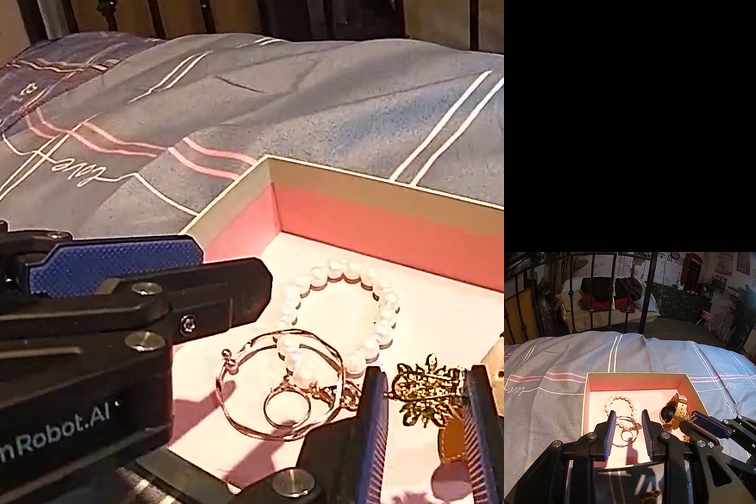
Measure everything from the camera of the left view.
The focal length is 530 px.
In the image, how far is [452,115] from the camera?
320 millimetres

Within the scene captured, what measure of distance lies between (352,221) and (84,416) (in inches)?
7.71

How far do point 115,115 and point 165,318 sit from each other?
0.378 metres

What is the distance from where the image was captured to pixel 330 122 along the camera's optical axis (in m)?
0.322

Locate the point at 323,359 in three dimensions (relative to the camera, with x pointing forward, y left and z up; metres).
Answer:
(0.219, -0.029, -0.045)

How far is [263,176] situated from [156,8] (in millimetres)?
761

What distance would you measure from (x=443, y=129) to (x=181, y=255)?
0.721 feet

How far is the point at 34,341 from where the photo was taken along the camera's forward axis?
0.081 meters

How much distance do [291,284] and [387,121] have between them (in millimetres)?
136

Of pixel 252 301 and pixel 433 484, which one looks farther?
pixel 433 484

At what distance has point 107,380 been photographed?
0.075 m

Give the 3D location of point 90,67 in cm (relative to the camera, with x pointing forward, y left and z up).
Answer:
(60.5, 20.9, 21.6)

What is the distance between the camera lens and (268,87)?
40.8cm

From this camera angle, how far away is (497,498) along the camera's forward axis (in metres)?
0.068

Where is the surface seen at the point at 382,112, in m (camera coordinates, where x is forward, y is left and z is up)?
(0.323, -0.081, 0.089)

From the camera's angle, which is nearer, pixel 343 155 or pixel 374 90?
pixel 343 155

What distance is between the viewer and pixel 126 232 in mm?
310

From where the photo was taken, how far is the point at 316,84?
0.394 m

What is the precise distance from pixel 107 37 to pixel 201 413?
667mm

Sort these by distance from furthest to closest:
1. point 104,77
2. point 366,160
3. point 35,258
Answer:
point 104,77 → point 366,160 → point 35,258

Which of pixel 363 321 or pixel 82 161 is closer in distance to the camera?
pixel 363 321

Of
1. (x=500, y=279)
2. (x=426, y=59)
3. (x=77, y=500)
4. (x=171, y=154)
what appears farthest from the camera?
(x=426, y=59)

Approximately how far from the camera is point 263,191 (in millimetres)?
264
